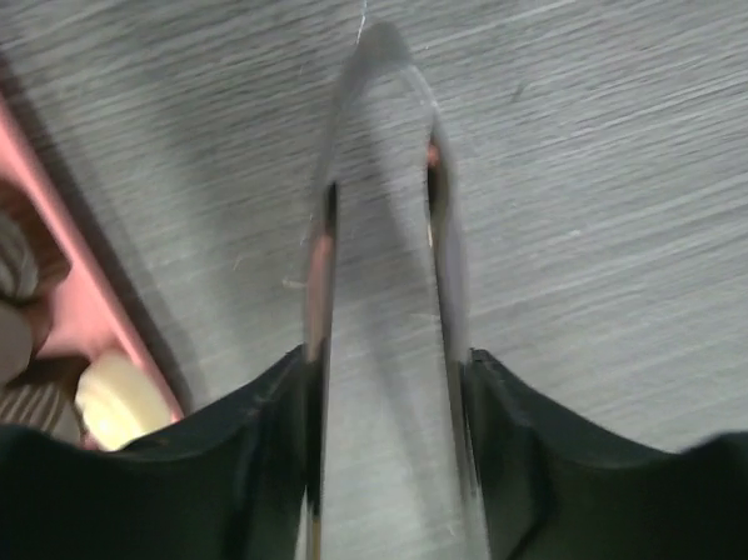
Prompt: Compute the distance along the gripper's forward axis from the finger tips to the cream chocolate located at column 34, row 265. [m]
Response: Roughly 0.010 m.

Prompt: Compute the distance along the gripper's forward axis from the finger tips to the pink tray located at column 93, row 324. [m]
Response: Roughly 0.011 m.

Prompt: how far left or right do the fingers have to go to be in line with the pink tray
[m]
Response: Looks like 0.096 m to the left.

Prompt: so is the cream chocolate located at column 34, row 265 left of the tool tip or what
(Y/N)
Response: Y

